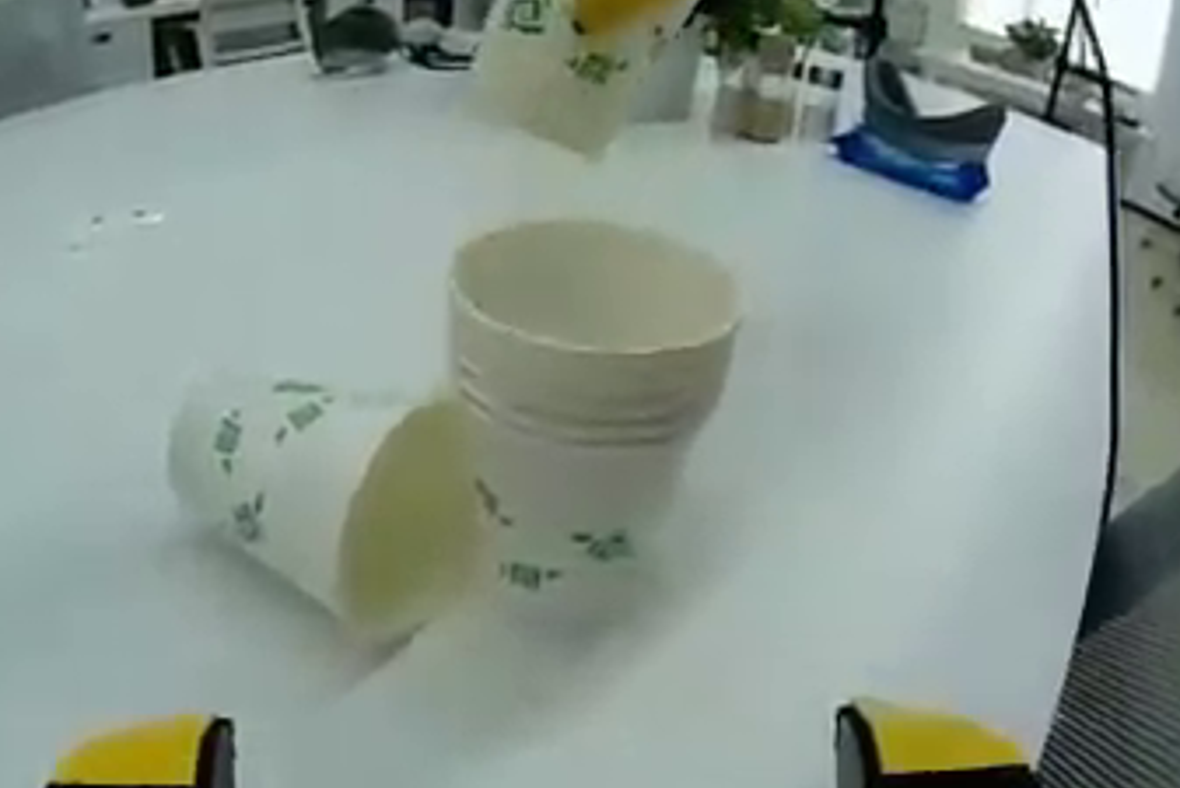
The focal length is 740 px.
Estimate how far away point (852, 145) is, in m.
0.723
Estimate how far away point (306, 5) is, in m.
2.881
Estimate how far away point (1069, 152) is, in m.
1.147
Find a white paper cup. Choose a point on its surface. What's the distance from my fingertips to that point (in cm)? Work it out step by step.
Where the fingertips would meet: pixel (513, 663), depth ≈ 12.4 cm
White paper cup: pixel (337, 485), depth ≈ 18.9 cm
Ahead = object depth - fingertip depth = 18.9 - 12.4 = 6.5 cm
Right of the fingertips ≈ -4.7 cm
Down from the fingertips ≈ -2.2 cm
Total distance = √(ahead² + right² + down²) = √(6.5² + (-4.7)² + (-2.2)²) = 8.3 cm
